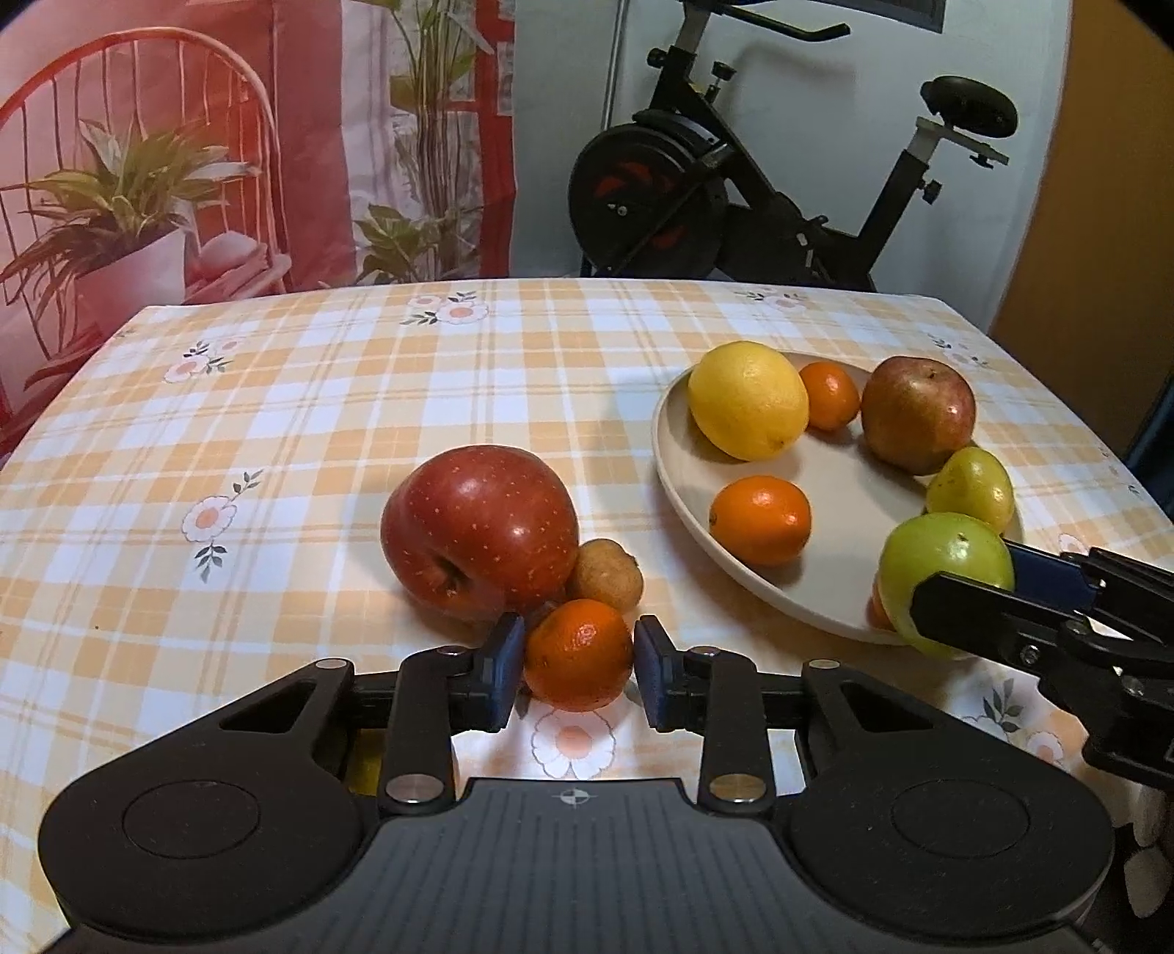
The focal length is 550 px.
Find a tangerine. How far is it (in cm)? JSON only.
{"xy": [760, 518], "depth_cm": 19.5}
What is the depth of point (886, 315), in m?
0.43
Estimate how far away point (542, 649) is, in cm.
15.1
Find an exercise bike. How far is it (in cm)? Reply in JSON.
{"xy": [654, 210], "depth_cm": 119.7}
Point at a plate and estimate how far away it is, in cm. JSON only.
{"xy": [858, 494], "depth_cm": 24.5}
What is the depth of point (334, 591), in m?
0.20
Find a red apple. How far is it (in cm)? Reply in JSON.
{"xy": [478, 531], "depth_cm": 15.8}
